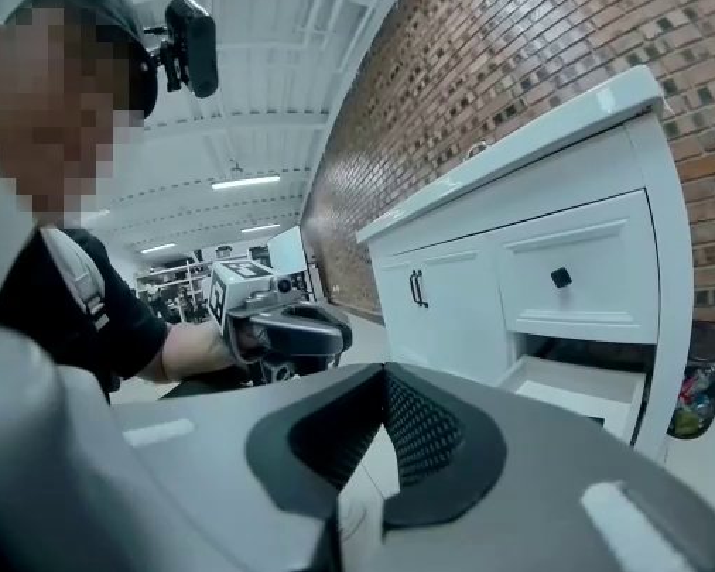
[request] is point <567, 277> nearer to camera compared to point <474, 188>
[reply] Yes
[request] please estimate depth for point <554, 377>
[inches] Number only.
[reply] 12.7
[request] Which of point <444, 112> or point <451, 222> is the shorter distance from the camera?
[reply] point <451, 222>
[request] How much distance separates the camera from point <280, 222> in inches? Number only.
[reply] 177.1
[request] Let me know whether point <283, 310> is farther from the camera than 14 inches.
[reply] No
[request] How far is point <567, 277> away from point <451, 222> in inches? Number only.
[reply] 11.4
